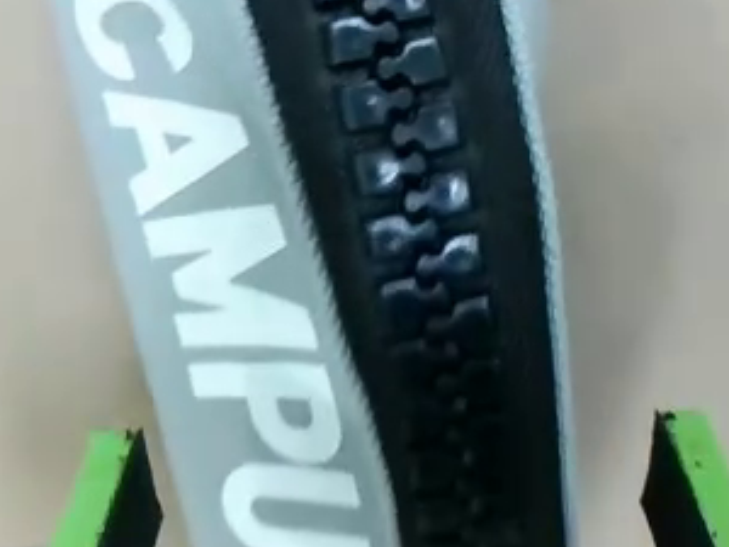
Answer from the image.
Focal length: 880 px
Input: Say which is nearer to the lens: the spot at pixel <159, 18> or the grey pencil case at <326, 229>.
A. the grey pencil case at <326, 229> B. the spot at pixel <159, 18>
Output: A.
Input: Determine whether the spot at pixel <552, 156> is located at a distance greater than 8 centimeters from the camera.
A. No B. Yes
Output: B.
